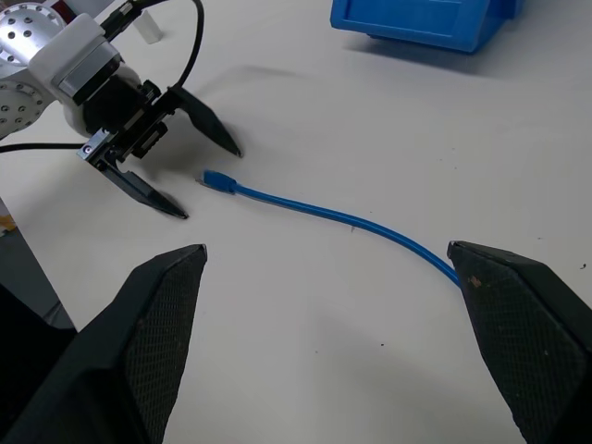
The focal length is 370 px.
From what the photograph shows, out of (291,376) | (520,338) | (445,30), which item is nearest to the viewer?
(520,338)

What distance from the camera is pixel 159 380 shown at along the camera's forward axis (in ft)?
0.219

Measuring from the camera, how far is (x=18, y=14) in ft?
0.875

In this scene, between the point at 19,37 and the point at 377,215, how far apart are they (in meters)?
0.285

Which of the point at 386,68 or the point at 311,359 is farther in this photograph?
the point at 386,68

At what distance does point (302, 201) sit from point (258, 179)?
44 millimetres

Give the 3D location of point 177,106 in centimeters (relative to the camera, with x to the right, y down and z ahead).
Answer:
(-9.3, -9.4, 29.8)

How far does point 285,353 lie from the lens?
0.619 ft

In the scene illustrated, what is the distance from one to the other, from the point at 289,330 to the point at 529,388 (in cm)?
13.8

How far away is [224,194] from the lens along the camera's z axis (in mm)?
275

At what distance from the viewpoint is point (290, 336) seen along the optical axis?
193 mm

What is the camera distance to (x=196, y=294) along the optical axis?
0.094 m

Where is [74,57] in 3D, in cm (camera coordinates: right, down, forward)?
(-13.1, -10.0, 21.9)

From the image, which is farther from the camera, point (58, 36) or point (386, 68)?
point (386, 68)

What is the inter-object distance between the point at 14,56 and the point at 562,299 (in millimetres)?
351

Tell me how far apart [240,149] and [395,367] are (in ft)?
0.652

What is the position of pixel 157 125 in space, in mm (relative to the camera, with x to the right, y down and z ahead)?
(-107, -78, 294)

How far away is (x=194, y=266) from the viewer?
9.1cm

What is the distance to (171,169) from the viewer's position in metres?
0.315

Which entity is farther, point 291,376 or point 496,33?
point 496,33

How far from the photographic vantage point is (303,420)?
0.552 feet

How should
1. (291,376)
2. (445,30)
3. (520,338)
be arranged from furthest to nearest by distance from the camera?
1. (445,30)
2. (291,376)
3. (520,338)

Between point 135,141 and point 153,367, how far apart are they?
0.257 meters
